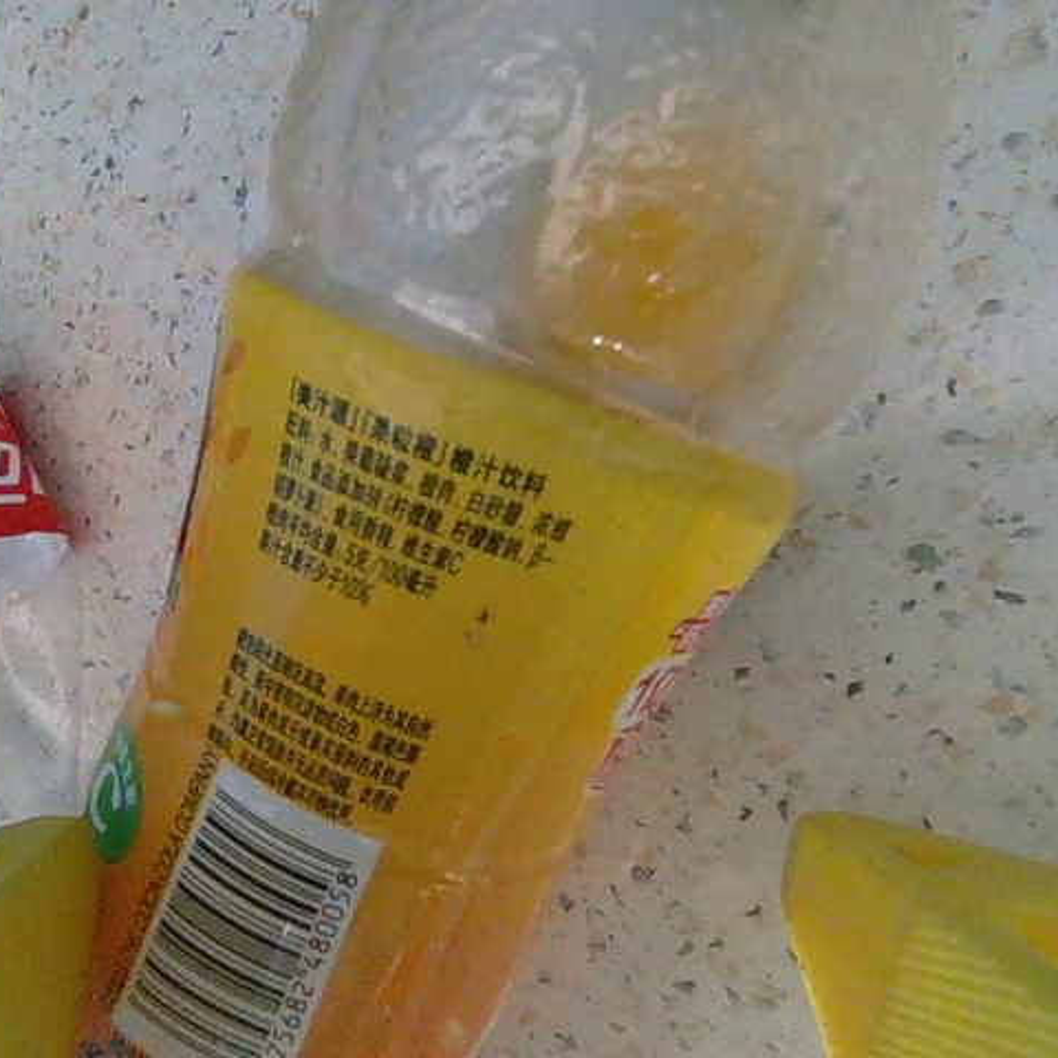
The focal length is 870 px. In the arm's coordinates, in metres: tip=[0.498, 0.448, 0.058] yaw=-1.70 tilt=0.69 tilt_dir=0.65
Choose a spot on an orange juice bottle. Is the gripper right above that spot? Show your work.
Orange juice bottle: pixel (450, 662)
Where the gripper would land: (443, 858)
Error right in the picture ≈ 0.012 m
Error up in the picture ≈ 0.024 m
Picture right, in the arm's axes = (cos(yaw), sin(yaw)) = (cos(-1.70), sin(-1.70)) = (-0.129, -0.992)
Picture up, in the arm's axes = (-sin(yaw), cos(yaw)) = (0.992, -0.129)
Move = error right * picture right + error up * picture up = 0.012 * (-0.129, -0.992) + 0.024 * (0.992, -0.129) = (0.022, -0.015) m
Goal = tip + move = (0.498, 0.448) + (0.022, -0.015) = (0.520, 0.433) m
Distance to move = sqrt(0.022^2 + (-0.015)^2) = 0.027 m
Lined up (within 0.02 m)? 0.027 >= 0.02, so no
